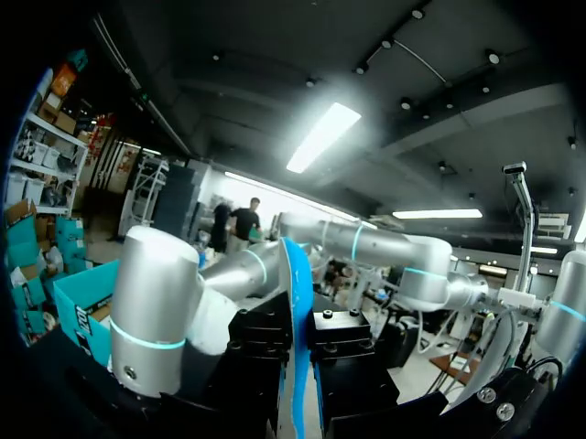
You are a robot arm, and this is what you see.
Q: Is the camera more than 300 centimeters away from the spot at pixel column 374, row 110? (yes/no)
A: No.
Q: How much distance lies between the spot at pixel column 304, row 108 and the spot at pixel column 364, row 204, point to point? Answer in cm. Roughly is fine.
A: Close to 329 centimeters.
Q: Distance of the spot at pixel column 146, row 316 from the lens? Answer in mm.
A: Looks like 122 millimeters.
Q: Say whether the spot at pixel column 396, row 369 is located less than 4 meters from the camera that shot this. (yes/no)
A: Yes.
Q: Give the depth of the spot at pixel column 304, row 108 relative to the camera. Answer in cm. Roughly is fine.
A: Its depth is about 238 centimeters.
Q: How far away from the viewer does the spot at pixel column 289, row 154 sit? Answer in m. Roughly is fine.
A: Close to 3.73 meters.
